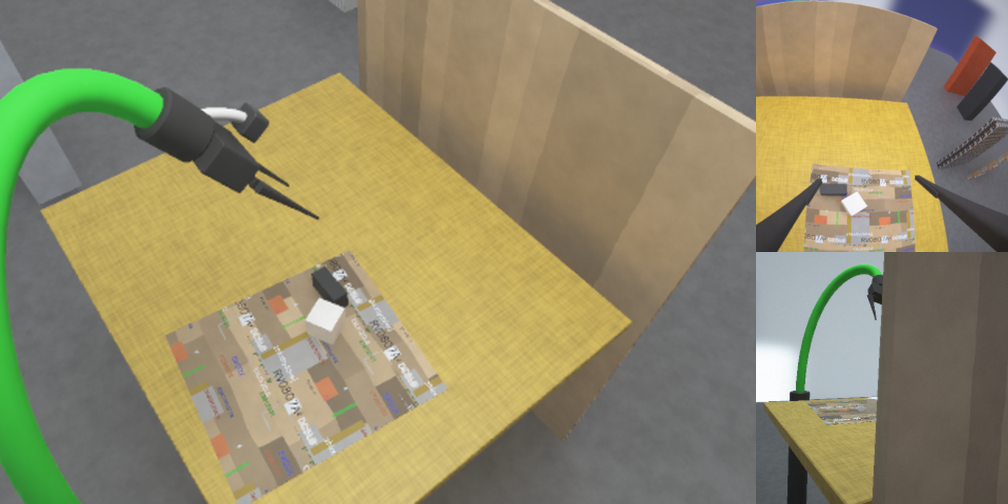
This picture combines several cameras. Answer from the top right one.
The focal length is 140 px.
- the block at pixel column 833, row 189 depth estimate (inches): 13.2
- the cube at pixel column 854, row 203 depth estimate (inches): 12.7
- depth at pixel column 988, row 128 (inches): 35.3
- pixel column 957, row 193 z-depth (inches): 51.6
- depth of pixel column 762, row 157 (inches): 13.1
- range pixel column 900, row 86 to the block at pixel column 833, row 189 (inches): 22.7
